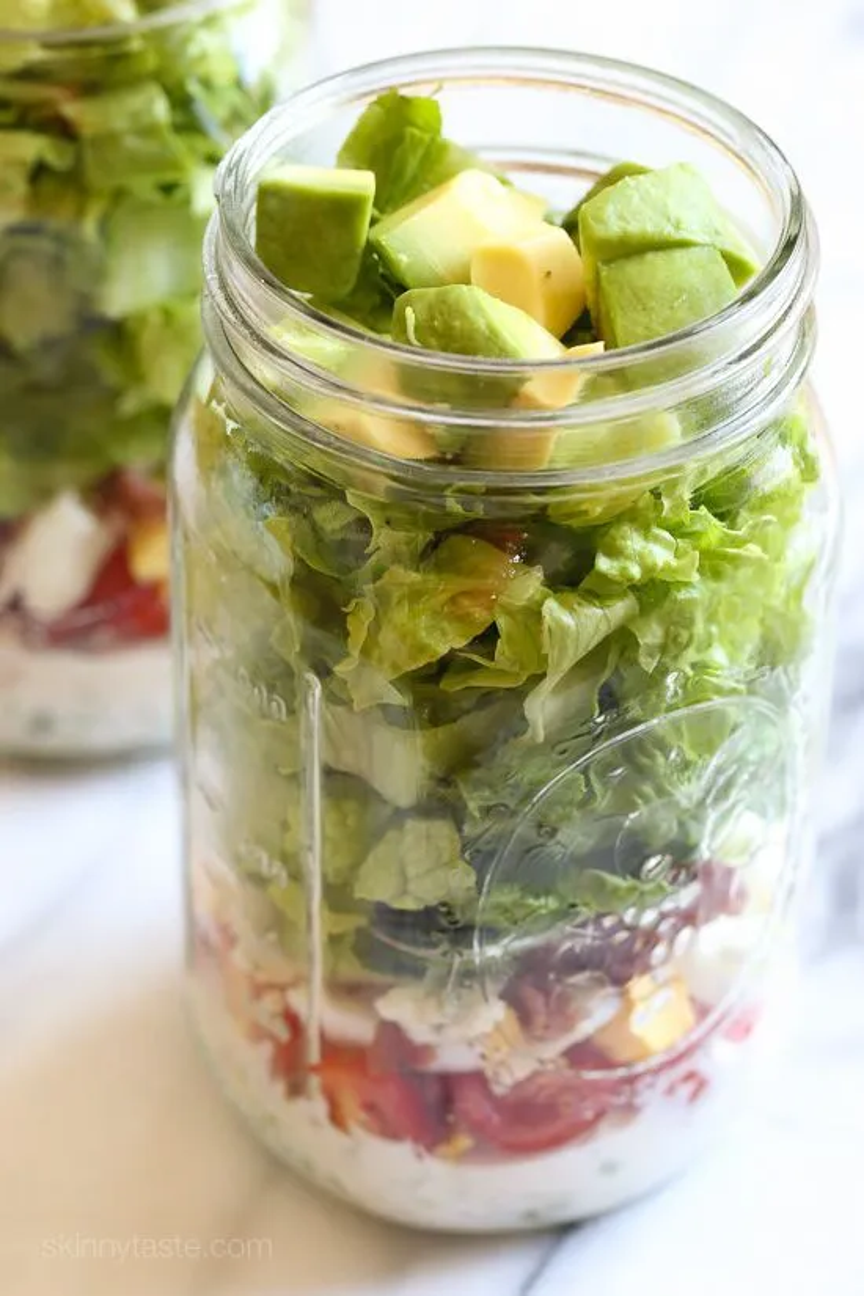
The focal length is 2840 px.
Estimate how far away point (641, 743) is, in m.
0.421
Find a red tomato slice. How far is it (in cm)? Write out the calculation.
Position in the image: (531, 1109)
Opposite edges: (456, 1112), (613, 1105)
Span in pixels = sqrt((613 - 456)^2 + (1112 - 1105)^2) = 157 px
Actual span: about 2.5 cm
Distance from the camera = focal length * actual span / span in pixels = 2840 * 2.5 / 157 = 45.2 cm
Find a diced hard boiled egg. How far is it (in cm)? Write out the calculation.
Position in the image: (445, 1023)
Opposite edges: (376, 1004), (494, 1036)
Span in pixels = sqrt((494 - 376)^2 + (1036 - 1004)^2) = 122 px
Actual span: about 1.9 cm
Distance from the camera = focal length * actual span / span in pixels = 2840 * 1.9 / 122 = 44.2 cm
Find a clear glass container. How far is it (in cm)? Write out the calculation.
Position in the image: (505, 690)
Opposite edges: (467, 1227), (533, 58)
Span in pixels = sqrt((533 - 467)^2 + (1227 - 58)^2) = 1171 px
Actual span: about 17.7 cm
Distance from the camera = focal length * actual span / span in pixels = 2840 * 17.7 / 1171 = 42.9 cm
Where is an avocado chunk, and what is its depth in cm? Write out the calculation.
Position in the image: (658, 222)
Opposite edges: (578, 223), (731, 222)
Span in pixels = sqrt((731 - 578)^2 + (223 - 222)^2) = 153 px
Actual span: about 2.2 cm
Distance from the camera = focal length * actual span / span in pixels = 2840 * 2.2 / 153 = 40.8 cm
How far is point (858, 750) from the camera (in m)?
0.561
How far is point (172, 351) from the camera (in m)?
0.517
